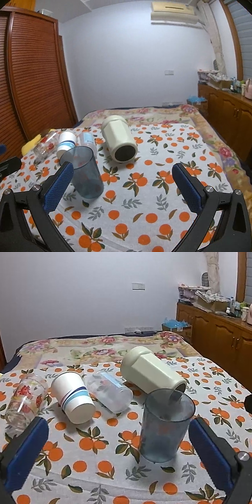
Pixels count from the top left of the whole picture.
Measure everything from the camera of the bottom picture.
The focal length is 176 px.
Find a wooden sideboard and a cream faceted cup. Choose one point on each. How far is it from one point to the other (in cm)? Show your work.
Wooden sideboard: pixel (235, 342), depth ≈ 138.8 cm
Cream faceted cup: pixel (150, 372), depth ≈ 34.8 cm
Difference across the image ≈ 106.7 cm
Depth difference = 138.8 − 34.8 = 104.0 cm
Total distance = √(difference across the image² + depth difference²) = √(106.7² + 104.0²) = 149.0 cm
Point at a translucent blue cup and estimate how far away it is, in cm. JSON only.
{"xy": [163, 426], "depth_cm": 19.5}
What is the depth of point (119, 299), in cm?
217.3
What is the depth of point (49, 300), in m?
1.97
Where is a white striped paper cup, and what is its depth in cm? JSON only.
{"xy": [73, 396], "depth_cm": 29.2}
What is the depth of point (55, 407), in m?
0.34
